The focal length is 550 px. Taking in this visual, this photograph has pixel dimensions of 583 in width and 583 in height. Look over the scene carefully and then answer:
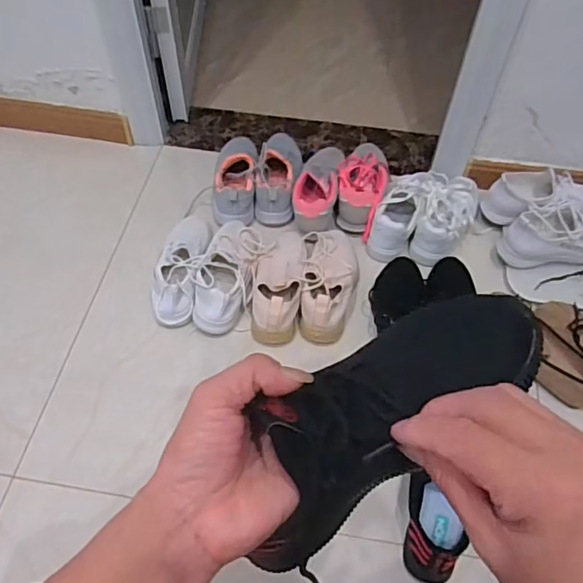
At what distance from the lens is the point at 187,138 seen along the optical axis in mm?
1256

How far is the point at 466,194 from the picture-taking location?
110.5 cm

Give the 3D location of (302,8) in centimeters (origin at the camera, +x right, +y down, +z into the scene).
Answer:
(3.3, -87.5, 168.2)

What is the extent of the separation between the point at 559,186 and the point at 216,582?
0.91m

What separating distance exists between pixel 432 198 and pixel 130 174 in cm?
64.7

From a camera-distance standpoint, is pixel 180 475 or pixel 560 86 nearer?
pixel 180 475

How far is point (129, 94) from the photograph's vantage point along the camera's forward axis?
1.15 m

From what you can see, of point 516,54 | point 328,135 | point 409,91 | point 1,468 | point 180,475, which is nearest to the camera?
point 180,475

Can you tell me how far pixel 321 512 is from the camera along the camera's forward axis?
35.1cm

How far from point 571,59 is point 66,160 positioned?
1.05 metres

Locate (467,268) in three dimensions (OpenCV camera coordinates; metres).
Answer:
(0.335, -0.044, 1.035)

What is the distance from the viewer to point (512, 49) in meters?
0.95

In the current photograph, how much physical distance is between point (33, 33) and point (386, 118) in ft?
4.78

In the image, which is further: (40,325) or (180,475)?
(40,325)

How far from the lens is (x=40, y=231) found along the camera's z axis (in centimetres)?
113.7

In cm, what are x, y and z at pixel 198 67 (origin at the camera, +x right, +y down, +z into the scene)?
(-24.6, -59.0, 143.7)

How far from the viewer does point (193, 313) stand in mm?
960

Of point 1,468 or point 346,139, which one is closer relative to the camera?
point 1,468

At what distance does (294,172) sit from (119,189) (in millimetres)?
385

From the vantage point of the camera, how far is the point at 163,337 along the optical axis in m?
0.96

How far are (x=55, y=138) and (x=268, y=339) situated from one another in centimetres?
73.0

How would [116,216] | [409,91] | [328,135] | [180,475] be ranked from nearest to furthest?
[180,475] → [116,216] → [328,135] → [409,91]

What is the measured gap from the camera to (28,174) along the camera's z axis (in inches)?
48.17
